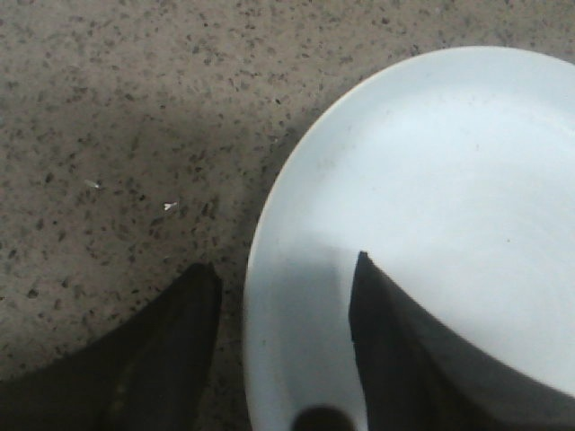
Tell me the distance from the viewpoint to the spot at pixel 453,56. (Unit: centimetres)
Close to 16.0 centimetres.
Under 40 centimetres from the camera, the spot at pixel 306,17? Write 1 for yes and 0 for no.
1
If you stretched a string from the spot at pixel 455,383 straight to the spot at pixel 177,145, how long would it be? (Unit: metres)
0.112 metres or so.
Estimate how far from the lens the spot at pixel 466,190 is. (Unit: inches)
It's about 6.6 inches away.
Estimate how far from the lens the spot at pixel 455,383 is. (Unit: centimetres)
It's roughly 6.8 centimetres from the lens.
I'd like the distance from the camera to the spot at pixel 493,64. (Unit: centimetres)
The spot at pixel 493,64 sits about 16.6 centimetres away.
